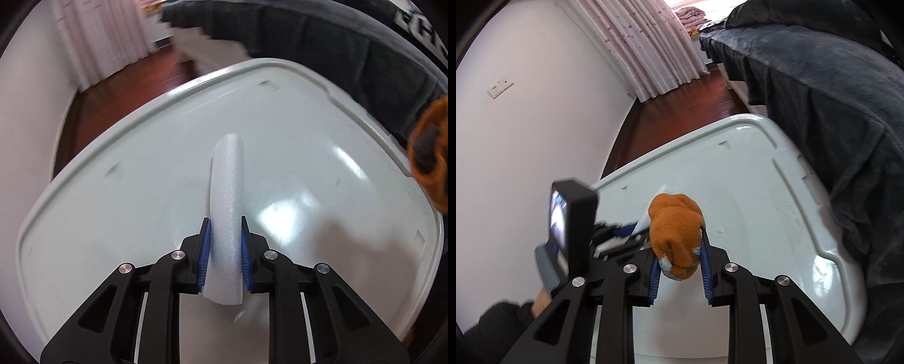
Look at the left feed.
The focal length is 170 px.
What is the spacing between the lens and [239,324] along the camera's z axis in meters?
0.096

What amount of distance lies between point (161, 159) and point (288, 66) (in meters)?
0.251

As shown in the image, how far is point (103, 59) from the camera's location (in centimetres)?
95.1

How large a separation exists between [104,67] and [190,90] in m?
1.641

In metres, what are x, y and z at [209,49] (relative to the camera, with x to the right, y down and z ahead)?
(-0.069, -0.579, 0.586)

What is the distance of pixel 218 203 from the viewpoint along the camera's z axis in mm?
111

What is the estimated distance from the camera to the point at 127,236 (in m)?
0.132

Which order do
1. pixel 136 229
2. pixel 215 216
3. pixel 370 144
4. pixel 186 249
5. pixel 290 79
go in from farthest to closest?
pixel 290 79 → pixel 370 144 → pixel 136 229 → pixel 215 216 → pixel 186 249

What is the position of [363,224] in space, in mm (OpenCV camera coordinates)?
(128, 39, 119)

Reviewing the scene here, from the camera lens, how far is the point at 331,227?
0.123m

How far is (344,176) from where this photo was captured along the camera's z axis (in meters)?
0.142

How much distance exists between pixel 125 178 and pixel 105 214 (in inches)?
1.71

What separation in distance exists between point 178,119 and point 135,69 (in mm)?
1539

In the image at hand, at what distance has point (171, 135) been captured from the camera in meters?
0.179

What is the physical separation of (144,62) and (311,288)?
1.806 metres

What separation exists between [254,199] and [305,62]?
285mm

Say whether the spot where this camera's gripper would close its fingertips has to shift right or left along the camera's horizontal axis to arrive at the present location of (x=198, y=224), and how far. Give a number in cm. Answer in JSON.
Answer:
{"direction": "left", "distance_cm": 2.2}

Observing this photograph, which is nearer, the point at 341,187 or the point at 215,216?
the point at 215,216

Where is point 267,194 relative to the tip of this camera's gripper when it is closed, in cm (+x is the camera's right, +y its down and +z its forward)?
(3.5, -2.5, 1.2)

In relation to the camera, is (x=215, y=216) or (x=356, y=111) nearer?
(x=215, y=216)

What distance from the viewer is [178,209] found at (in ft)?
0.462

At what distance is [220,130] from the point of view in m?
0.176

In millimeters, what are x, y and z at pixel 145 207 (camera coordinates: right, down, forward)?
(-73, 23, 144)

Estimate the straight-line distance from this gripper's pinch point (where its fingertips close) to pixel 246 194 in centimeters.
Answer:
3.3

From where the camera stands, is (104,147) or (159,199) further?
(104,147)

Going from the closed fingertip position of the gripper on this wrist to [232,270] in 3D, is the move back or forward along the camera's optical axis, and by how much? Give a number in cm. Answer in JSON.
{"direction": "back", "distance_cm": 2.8}

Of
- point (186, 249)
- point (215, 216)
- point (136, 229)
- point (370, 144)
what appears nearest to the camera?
point (186, 249)
